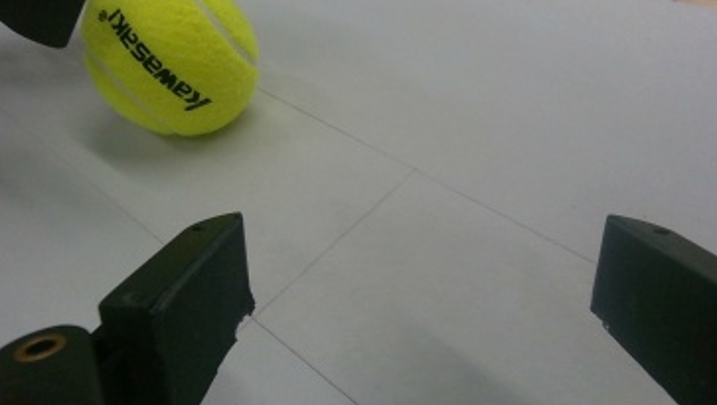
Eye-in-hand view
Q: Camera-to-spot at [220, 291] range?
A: 7.9 centimeters from the camera.
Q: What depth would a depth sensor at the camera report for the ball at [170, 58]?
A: 16.0 centimeters, roughly.
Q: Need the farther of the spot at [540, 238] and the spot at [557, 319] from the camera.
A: The spot at [540, 238] is deeper.
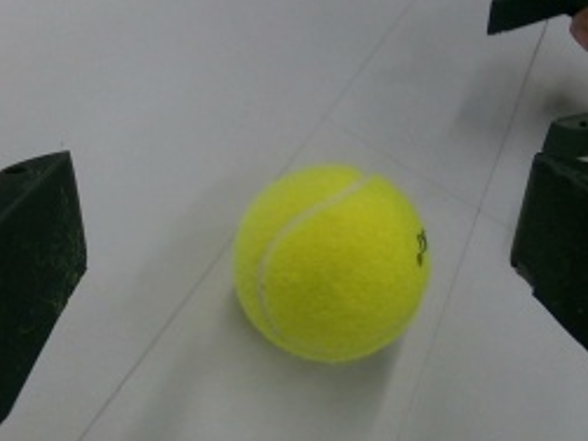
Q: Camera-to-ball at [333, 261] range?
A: 14.5 centimeters from the camera.
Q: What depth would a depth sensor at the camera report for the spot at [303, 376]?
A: 18.4 centimeters, roughly.
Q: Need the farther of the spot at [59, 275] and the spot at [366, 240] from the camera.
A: The spot at [366, 240] is deeper.
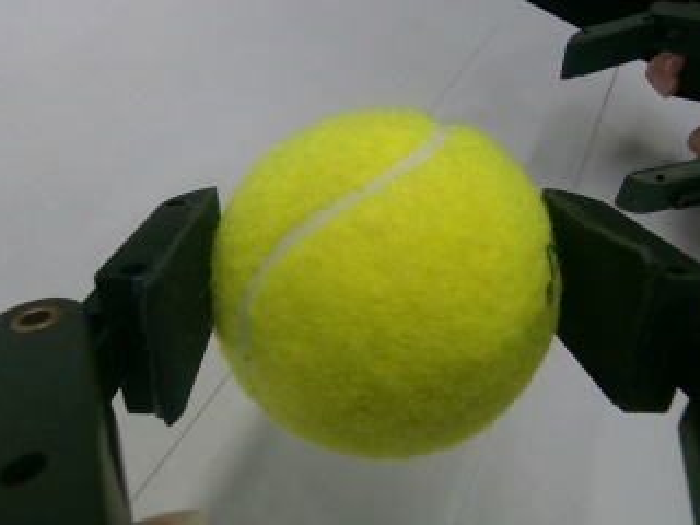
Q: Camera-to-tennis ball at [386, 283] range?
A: 7.6 centimeters from the camera.
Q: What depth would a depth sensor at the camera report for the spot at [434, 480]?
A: 16.2 centimeters, roughly.
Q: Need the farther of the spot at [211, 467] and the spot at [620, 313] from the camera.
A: The spot at [211, 467] is deeper.
